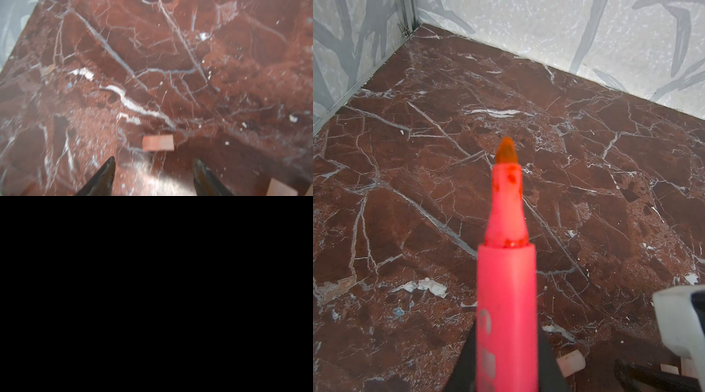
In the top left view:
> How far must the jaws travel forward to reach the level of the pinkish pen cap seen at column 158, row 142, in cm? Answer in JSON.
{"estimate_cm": 3.4}
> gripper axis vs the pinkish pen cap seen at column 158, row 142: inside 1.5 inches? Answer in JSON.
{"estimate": true}
